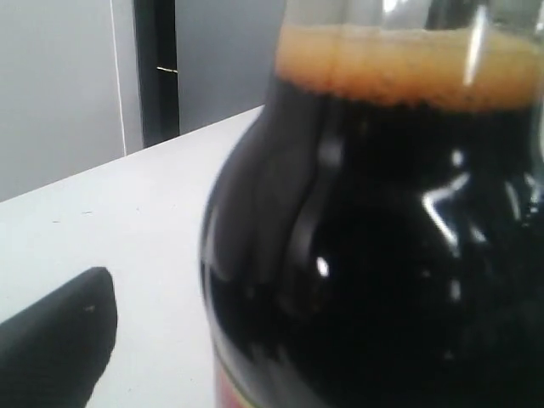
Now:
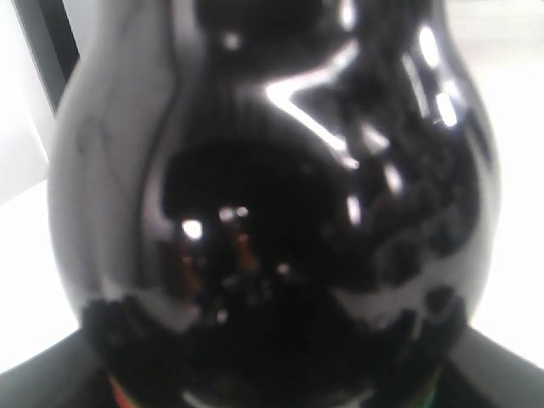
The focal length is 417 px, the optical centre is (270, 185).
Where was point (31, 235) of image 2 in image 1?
[125, 207]
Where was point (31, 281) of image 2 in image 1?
[121, 250]
